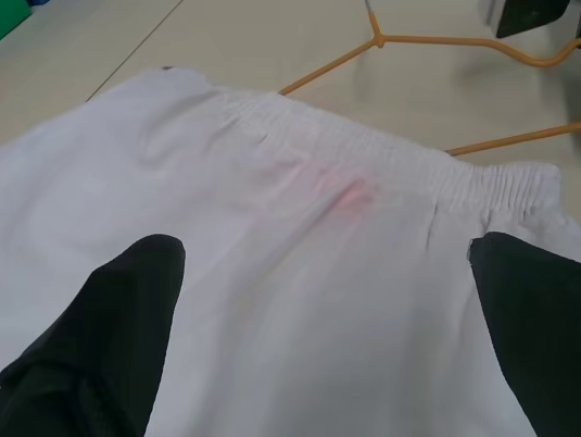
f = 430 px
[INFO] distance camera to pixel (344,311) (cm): 16.9
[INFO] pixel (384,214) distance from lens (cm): 19.6
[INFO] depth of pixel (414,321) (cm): 16.2
